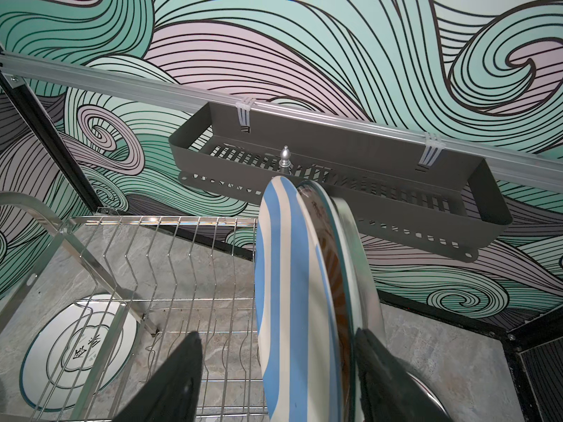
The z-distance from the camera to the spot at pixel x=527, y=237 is 41.2 centimetres.
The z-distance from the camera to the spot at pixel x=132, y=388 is 44.4 centimetres.
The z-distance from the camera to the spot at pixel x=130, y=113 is 48.5 centimetres.
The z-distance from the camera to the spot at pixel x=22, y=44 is 44.5 centimetres.
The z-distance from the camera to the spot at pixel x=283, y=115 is 35.3 centimetres.
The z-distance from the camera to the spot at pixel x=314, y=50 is 32.0 centimetres.
